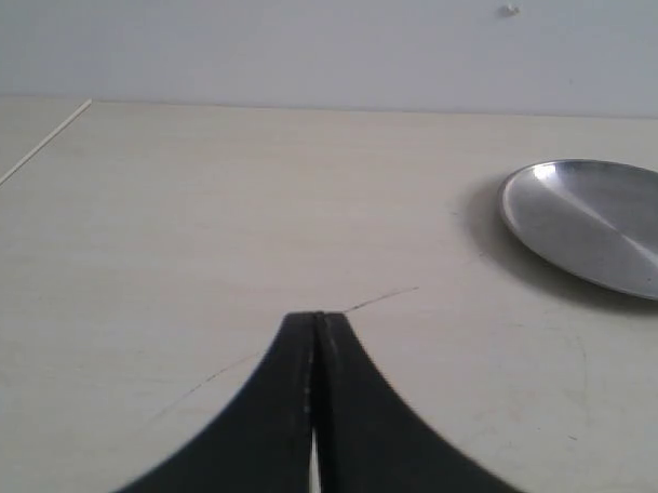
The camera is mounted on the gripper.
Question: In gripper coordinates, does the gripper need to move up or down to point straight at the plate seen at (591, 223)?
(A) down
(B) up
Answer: (A) down

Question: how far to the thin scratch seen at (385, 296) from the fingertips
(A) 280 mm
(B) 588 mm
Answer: (A) 280 mm

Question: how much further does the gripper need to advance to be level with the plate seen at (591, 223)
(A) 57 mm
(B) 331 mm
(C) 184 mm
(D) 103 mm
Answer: (B) 331 mm

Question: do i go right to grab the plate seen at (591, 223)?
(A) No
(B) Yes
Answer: (B) Yes

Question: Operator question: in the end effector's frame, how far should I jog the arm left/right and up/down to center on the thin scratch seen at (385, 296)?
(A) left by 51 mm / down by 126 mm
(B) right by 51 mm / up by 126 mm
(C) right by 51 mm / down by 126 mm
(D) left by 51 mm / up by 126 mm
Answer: (C) right by 51 mm / down by 126 mm

